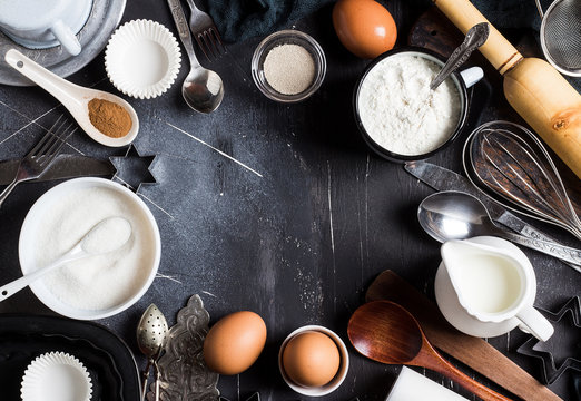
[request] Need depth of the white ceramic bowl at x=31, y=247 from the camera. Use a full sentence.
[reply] The camera sees the white ceramic bowl at x=31, y=247 at a depth of 0.772 m.
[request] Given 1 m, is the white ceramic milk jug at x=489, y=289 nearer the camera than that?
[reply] yep
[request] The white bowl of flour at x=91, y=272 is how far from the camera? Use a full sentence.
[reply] The white bowl of flour at x=91, y=272 is at a depth of 0.780 m.
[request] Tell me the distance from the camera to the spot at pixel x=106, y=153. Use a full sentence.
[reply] From the viewpoint of this photo, the spot at pixel x=106, y=153 is 0.806 m away.
